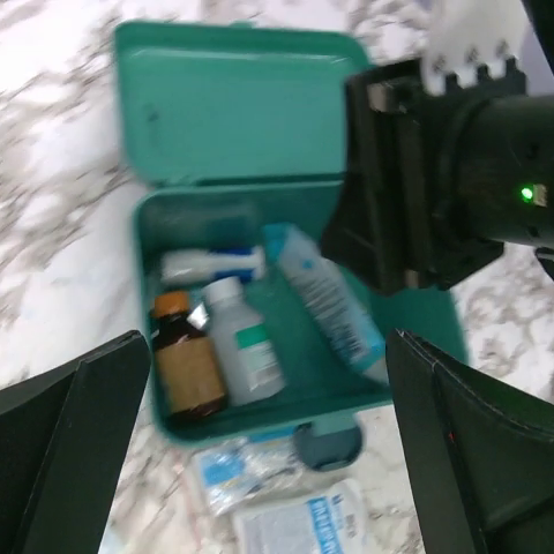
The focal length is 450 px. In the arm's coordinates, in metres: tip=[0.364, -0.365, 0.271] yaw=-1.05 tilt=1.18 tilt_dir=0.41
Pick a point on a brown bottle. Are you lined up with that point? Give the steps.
Brown bottle: pixel (182, 346)
Going straight down, the gripper lands at: (205, 384)
Gap right in the image ≈ -0.018 m
Gap up in the image ≈ 0.027 m
Image right, in the arm's axes = (cos(yaw), sin(yaw)) = (cos(-1.05), sin(-1.05)) = (0.498, -0.867)
Image up, in the arm's axes = (-sin(yaw), cos(yaw)) = (0.867, 0.498)
Move = gap right × image right + gap up × image up = -0.018 × (0.498, -0.867) + 0.027 × (0.867, 0.498) = (0.014, 0.029) m
Target = tip + move = (0.364, -0.365) + (0.014, 0.029) = (0.378, -0.336) m
Distance to move = √(0.014² + 0.029²) = 0.032 m
Lined up (within 0.02 m)? 0.032 ≥ 0.02, so no
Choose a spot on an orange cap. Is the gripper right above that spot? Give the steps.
Orange cap: pixel (172, 302)
Going straight down, the gripper lands at: (205, 384)
Gap right in the image ≈ -0.028 m
Gap up in the image ≈ 0.062 m
Image right, in the arm's axes = (cos(yaw), sin(yaw)) = (cos(-1.05), sin(-1.05)) = (0.498, -0.867)
Image up, in the arm's axes = (-sin(yaw), cos(yaw)) = (0.867, 0.498)
Move = gap right × image right + gap up × image up = -0.028 × (0.498, -0.867) + 0.062 × (0.867, 0.498) = (0.040, 0.055) m
Target = tip + move = (0.364, -0.365) + (0.040, 0.055) = (0.404, -0.310) m
Distance to move = √(0.040² + 0.055²) = 0.068 m
Lined up (within 0.02 m)? 0.068 ≥ 0.02, so no
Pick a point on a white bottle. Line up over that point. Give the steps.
White bottle: pixel (244, 346)
Going straight down, the gripper lands at: (205, 384)
Gap right in the image ≈ 0.028 m
Gap up in the image ≈ 0.029 m
Image right, in the arm's axes = (cos(yaw), sin(yaw)) = (cos(-1.05), sin(-1.05)) = (0.498, -0.867)
Image up, in the arm's axes = (-sin(yaw), cos(yaw)) = (0.867, 0.498)
Move = gap right × image right + gap up × image up = 0.028 × (0.498, -0.867) + 0.029 × (0.867, 0.498) = (0.039, -0.010) m
Target = tip + move = (0.364, -0.365) + (0.039, -0.010) = (0.403, -0.375) m
Distance to move = √(0.039² + (-0.010)²) = 0.040 m
Lined up before the move (within 0.02 m)? 0.040 ≥ 0.02, so no
